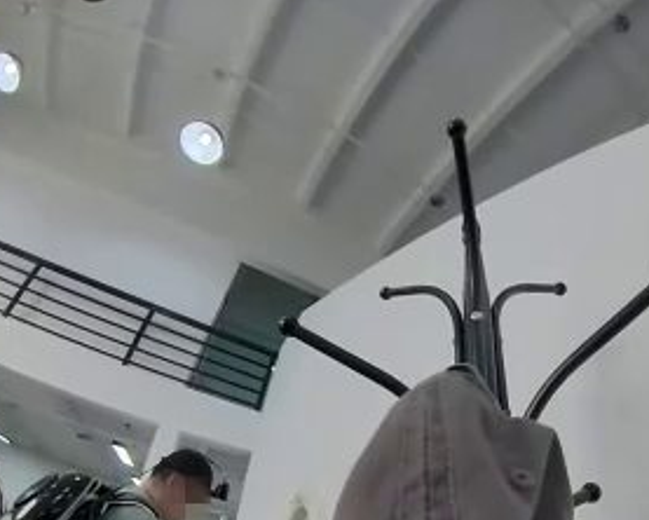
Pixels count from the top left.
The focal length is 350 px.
What's the 3D distance the spot at pixel (202, 422) to the spot at pixel (556, 303)?
About 3.76 metres.
Report the depth value at the spot at pixel (556, 303).
The depth is 0.59 metres.
distance camera the spot at pixel (371, 247)
Looks like 6.54 metres.
How far apart are the spot at pixel (371, 247) and the spot at pixel (350, 92) in real space, point to point?
Roughly 2.64 metres.
Checking: how far is the spot at pixel (146, 298) from my camera right now?
The spot at pixel (146, 298) sits about 4.40 metres away.
Give the depth of the spot at pixel (350, 92) relative to the camera.
Somewhere near 4.90 metres.
